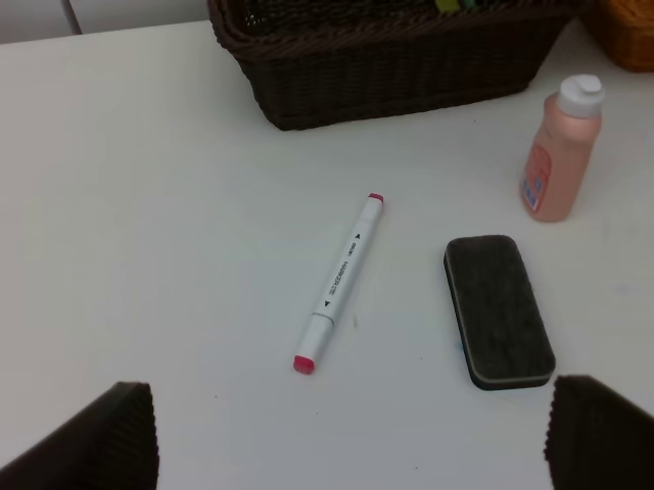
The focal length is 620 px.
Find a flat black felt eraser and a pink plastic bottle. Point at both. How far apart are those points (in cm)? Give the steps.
Flat black felt eraser: pixel (500, 311), depth ≈ 42.2 cm
Pink plastic bottle: pixel (561, 153), depth ≈ 42.9 cm
Gap in the image plane ≈ 11.7 cm
Depth gap = 42.9 - 42.2 = 0.7 cm
Distance = √(gap in the image plane² + depth gap²) = √(11.7² + 0.7²) = 11.7 cm
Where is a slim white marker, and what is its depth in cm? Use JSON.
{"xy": [339, 281], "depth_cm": 45.0}
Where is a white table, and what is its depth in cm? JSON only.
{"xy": [154, 204], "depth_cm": 50.9}
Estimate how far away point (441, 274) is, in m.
0.463
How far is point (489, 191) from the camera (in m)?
0.510
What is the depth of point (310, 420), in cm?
39.9
